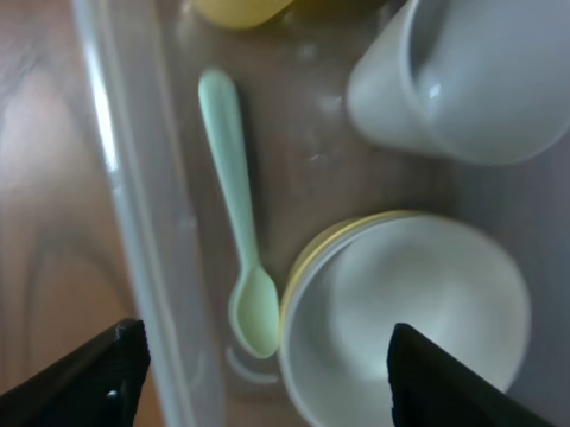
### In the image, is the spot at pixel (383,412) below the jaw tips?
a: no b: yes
b

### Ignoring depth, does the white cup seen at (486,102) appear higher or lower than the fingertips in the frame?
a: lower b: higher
b

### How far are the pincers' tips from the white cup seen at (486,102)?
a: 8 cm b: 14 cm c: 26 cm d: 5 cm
b

